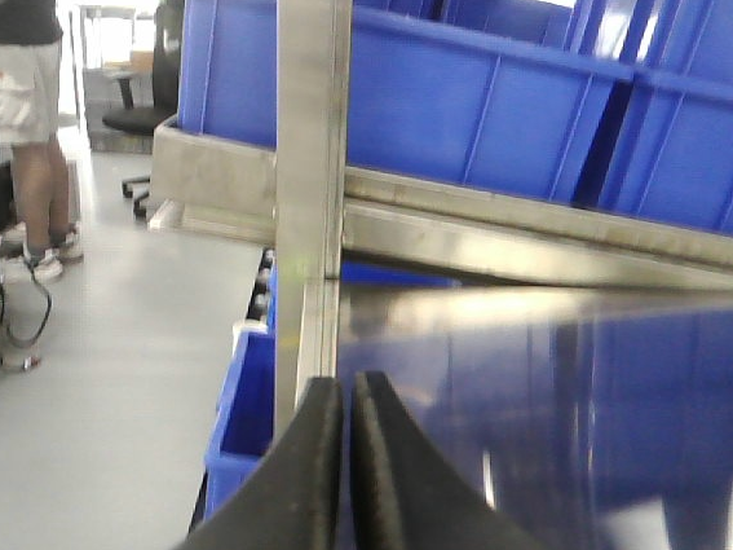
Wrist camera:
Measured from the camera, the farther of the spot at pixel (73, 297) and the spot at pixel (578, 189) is the spot at pixel (73, 297).
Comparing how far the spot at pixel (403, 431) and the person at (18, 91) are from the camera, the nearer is the spot at pixel (403, 431).
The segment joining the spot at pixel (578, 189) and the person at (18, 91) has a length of 213.8 cm.
